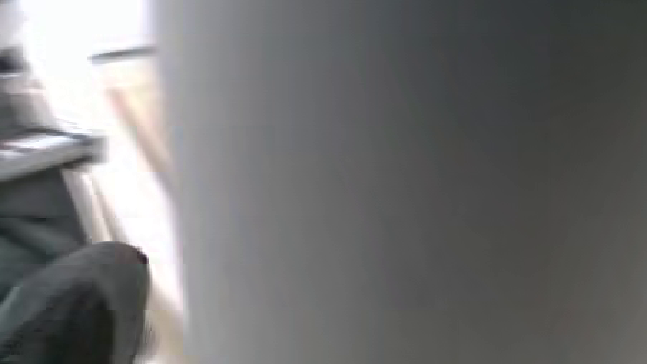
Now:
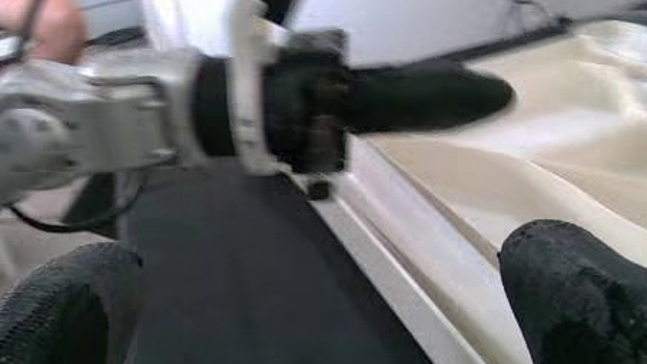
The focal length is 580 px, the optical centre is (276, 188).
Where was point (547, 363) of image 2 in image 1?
on the gripper
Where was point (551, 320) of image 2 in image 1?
on the gripper
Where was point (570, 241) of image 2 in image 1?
on the gripper
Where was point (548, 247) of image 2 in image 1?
on the gripper
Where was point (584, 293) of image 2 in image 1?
on the gripper
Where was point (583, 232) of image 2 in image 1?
on the gripper
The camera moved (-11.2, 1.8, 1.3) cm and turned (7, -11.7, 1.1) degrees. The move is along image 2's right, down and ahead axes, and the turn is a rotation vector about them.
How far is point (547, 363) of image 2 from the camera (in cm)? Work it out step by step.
Same point in image 1: it moves with the camera, so can't triangulate
Depth ≈ 8.4 cm
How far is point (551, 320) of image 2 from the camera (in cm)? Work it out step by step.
Same point in image 1: it moves with the camera, so can't triangulate
Depth ≈ 8.3 cm
